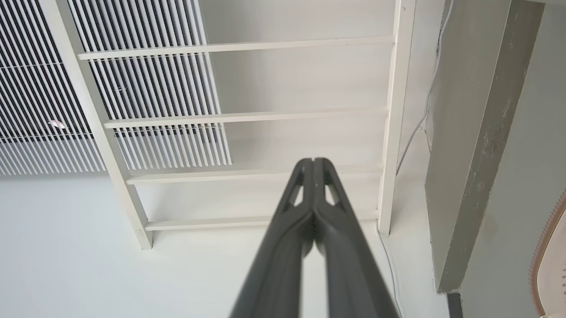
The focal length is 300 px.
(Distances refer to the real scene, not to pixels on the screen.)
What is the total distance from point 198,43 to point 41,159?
857 millimetres

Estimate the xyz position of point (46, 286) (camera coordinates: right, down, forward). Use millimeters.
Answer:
(-831, 450, 1104)

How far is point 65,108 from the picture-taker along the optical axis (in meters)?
1.058

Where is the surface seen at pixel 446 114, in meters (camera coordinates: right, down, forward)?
(0.495, -0.134, 0.860)

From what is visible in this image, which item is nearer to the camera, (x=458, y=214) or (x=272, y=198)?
(x=458, y=214)

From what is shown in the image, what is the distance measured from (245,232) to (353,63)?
705mm

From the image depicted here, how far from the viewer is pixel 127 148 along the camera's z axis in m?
0.965

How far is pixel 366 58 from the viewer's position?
976 mm

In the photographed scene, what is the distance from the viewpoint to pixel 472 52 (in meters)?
0.690

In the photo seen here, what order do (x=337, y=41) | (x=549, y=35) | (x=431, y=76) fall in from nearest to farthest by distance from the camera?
(x=549, y=35)
(x=337, y=41)
(x=431, y=76)

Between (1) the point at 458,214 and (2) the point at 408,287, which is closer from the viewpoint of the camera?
(1) the point at 458,214

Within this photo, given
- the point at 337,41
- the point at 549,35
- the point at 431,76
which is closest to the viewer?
the point at 549,35

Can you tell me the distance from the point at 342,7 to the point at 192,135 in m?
0.611

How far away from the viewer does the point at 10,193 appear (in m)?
1.193

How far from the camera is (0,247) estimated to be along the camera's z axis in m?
1.149

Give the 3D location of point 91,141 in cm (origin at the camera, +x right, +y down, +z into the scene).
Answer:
(-69.4, -6.3, 112.2)

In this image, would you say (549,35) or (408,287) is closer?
(549,35)

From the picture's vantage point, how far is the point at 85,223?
45.06 inches

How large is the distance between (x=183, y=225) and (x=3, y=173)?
2.559 ft

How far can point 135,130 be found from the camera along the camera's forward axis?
927 millimetres

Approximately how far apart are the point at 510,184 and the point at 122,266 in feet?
4.037

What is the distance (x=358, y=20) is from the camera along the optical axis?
0.913m

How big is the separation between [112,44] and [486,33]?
928 millimetres
